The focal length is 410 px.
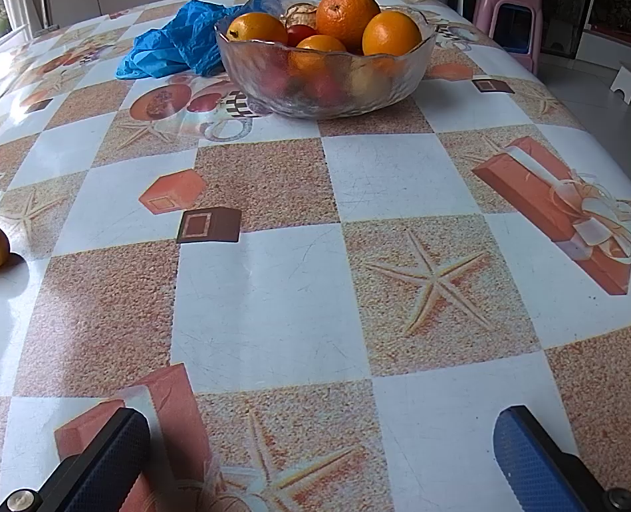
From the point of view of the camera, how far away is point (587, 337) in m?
0.12

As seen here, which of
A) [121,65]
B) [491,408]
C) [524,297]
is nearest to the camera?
[491,408]

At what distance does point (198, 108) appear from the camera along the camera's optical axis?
235 millimetres

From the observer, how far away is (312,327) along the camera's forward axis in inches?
5.20

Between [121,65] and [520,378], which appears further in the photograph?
[121,65]

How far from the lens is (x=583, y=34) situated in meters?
1.59

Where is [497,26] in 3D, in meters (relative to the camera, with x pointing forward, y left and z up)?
(1.323, -0.709, 0.929)

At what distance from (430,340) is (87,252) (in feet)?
0.47

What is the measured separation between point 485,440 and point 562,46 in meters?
2.35

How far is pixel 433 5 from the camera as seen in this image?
38.4 centimetres

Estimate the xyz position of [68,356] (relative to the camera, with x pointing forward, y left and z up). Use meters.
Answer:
(0.124, 0.089, -0.034)

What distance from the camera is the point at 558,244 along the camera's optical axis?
0.500 ft

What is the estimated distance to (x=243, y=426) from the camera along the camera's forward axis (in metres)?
0.11

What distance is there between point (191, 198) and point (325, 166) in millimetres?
64

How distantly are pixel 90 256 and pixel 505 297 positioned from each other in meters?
0.17

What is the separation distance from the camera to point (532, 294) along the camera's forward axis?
13.7cm

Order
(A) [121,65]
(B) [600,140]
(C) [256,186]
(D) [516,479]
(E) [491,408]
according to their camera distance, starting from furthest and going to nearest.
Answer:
(B) [600,140]
(A) [121,65]
(C) [256,186]
(E) [491,408]
(D) [516,479]

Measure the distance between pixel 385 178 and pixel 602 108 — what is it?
1.95m

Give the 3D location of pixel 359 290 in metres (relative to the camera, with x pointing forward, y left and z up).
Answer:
(0.141, -0.015, -0.012)

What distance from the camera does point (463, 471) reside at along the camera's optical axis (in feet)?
0.32

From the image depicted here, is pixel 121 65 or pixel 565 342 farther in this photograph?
pixel 121 65

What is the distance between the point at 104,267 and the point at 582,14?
7.809 feet

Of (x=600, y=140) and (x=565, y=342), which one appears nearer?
(x=565, y=342)
